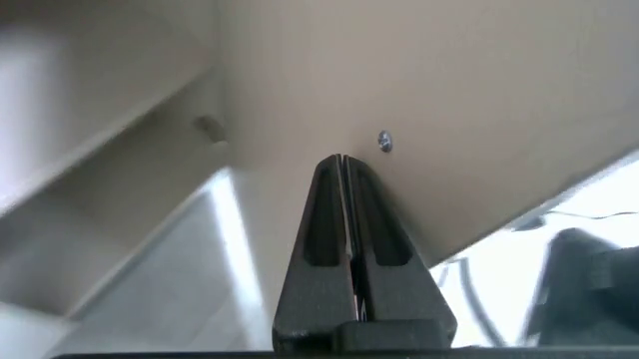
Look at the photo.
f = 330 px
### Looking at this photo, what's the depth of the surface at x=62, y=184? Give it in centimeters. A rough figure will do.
61

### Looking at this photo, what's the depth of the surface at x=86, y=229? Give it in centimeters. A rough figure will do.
59

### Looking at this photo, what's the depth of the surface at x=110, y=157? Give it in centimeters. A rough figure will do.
65

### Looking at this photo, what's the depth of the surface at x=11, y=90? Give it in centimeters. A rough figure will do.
38

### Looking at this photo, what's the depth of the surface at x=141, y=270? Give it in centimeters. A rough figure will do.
71

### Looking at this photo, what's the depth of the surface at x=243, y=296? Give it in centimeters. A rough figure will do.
75

